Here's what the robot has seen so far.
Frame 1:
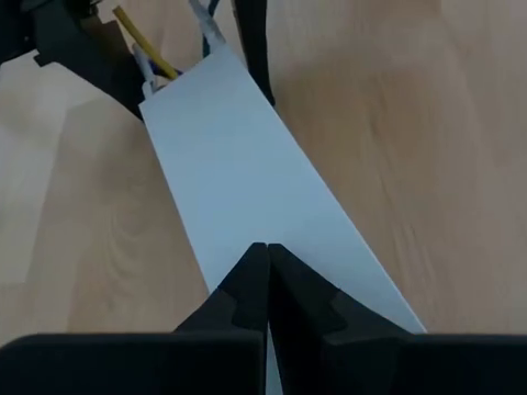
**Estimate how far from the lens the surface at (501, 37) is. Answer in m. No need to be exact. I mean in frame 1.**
0.18 meters

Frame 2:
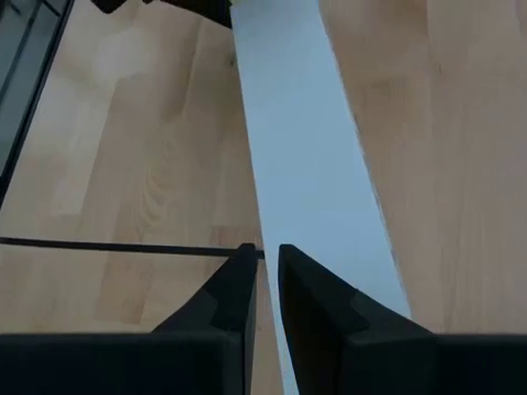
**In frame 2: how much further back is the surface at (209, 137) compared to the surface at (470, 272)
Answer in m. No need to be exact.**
0.11 meters

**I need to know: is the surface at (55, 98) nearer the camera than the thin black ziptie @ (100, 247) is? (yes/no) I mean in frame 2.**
no

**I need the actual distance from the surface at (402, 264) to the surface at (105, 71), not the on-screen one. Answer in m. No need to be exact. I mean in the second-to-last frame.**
0.16 meters

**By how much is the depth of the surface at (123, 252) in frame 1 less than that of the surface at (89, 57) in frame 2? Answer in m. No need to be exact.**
0.22 meters

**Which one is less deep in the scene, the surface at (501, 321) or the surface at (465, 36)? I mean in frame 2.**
the surface at (501, 321)

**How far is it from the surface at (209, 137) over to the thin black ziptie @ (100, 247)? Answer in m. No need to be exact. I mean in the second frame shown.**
0.13 meters

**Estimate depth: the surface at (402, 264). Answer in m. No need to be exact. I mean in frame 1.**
0.16 meters

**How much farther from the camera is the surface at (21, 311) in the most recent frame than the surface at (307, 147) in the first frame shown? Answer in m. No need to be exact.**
0.10 meters

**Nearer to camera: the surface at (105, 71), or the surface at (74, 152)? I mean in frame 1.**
the surface at (105, 71)

